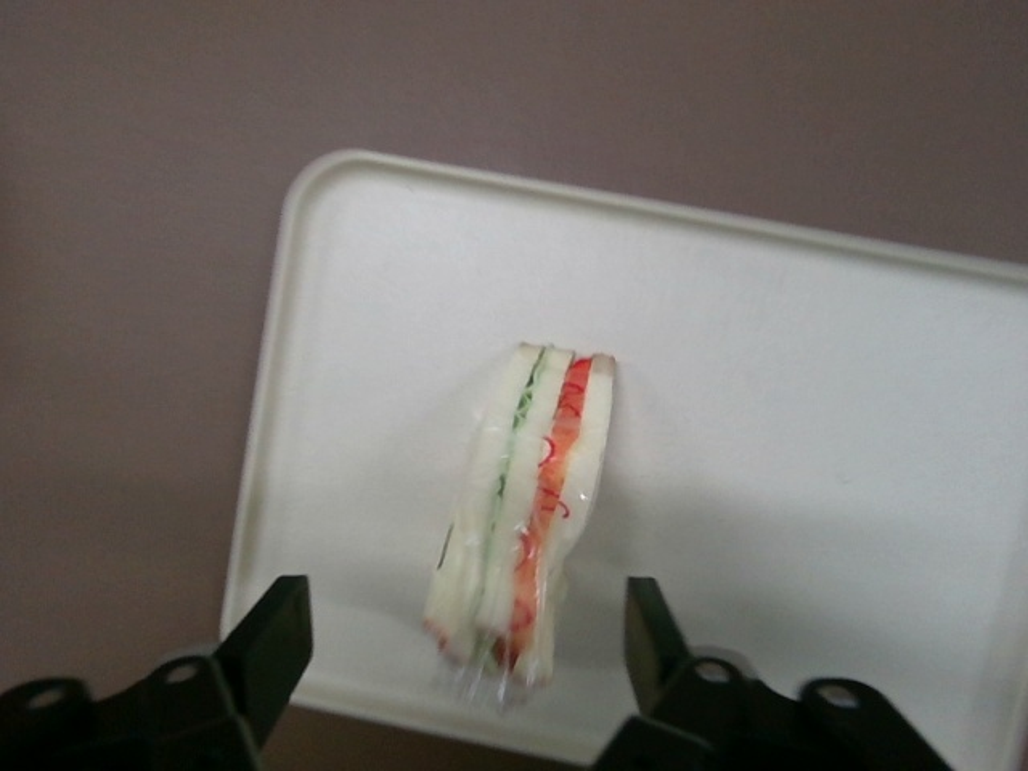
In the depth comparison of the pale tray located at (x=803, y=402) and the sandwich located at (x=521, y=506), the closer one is the sandwich.
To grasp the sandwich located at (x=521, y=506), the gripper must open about 0.049 meters.
